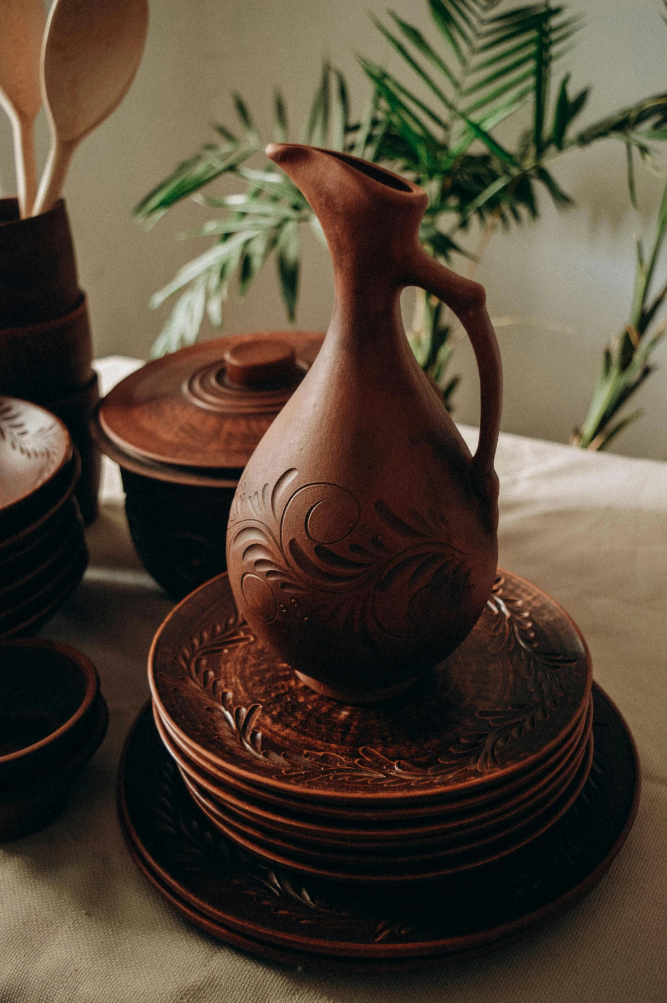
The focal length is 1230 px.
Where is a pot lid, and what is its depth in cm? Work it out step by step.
Position in the image: (206, 399)
Endpoints: (111, 439), (321, 343)
Span in the image = √((321 − 111)² + (439 − 343)²) = 231 px
Actual span ≈ 15.6 cm
Depth = focal length × actual span ÷ span in the image = 1230 × 15.6 ÷ 231 = 83.1 cm
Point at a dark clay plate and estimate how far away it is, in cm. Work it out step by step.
Position in the image: (359, 907)
Endpoints: (146, 874), (612, 859)
Span in the image = √((612 − 146)² + (874 − 859)²) = 466 px
Actual span ≈ 22.6 cm
Depth = focal length × actual span ÷ span in the image = 1230 × 22.6 ÷ 466 = 59.7 cm
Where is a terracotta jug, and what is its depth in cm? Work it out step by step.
Position in the image: (367, 465)
Endpoints: (359, 701), (379, 171)
Span in the image = √((379 − 359)² + (701 − 171)²) = 530 px
Actual span ≈ 25.4 cm
Depth = focal length × actual span ÷ span in the image = 1230 × 25.4 ÷ 530 = 58.9 cm
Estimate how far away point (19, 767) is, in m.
0.63
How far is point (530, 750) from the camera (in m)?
0.58
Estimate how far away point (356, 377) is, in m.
0.59
